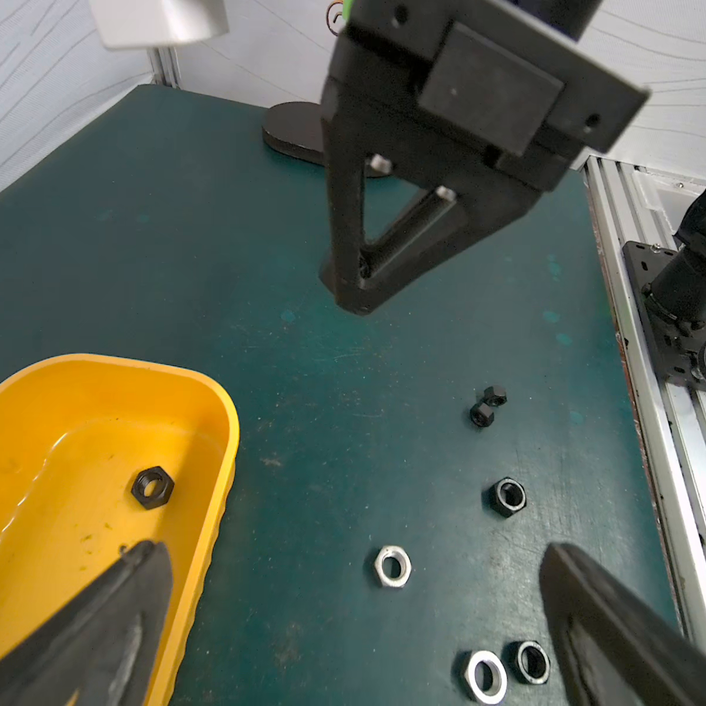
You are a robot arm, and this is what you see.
If a tool sweeps the black nut located at (x=156, y=481) leftward in the camera image, does the black nut located at (x=156, y=481) get closer to the silver nut located at (x=390, y=552)?
=> no
If the image were rotated 90 degrees counterclockwise, would the silver nut located at (x=390, y=552) be below or above the black nut located at (x=156, y=481)?
=> above
